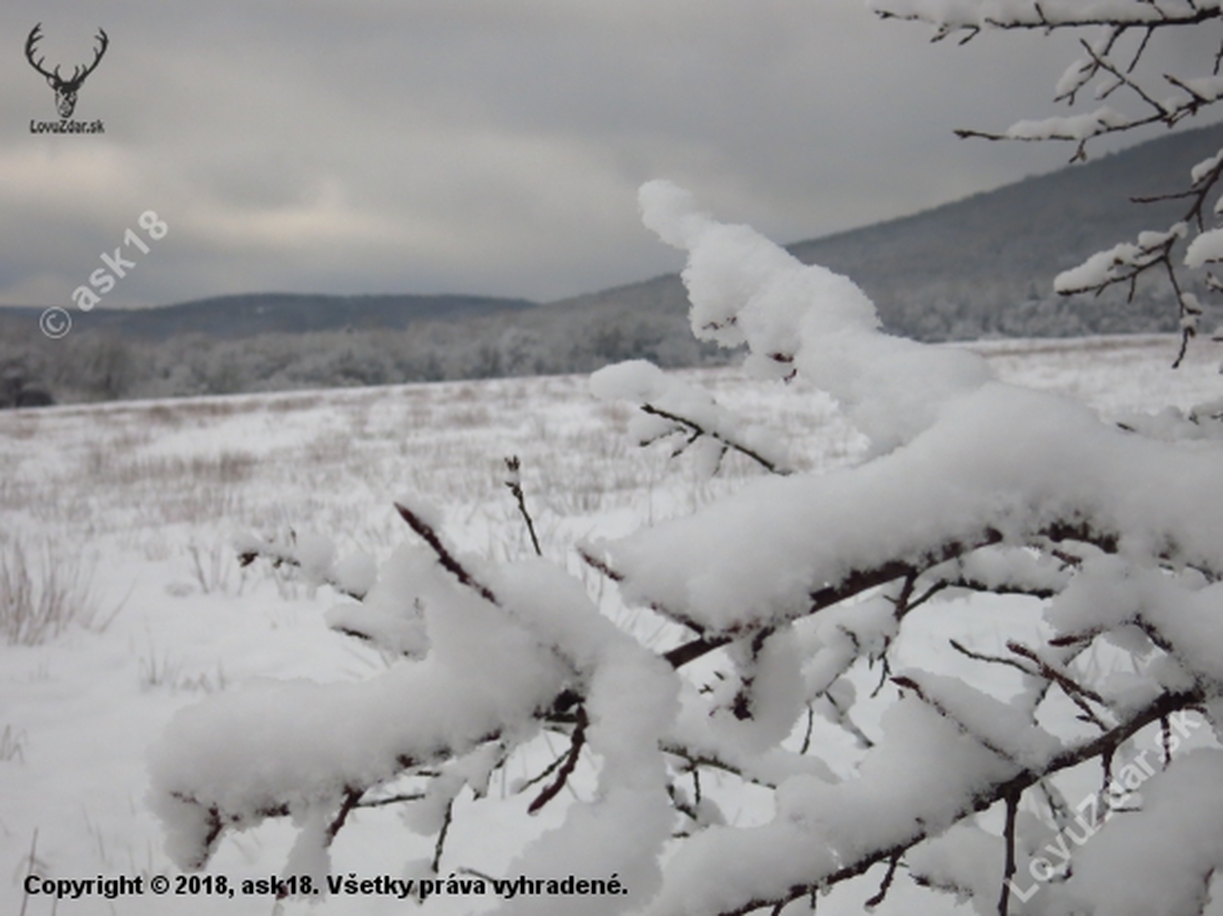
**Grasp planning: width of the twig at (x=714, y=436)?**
around 0.3 cm

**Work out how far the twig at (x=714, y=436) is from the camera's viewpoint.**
around 41.2 cm

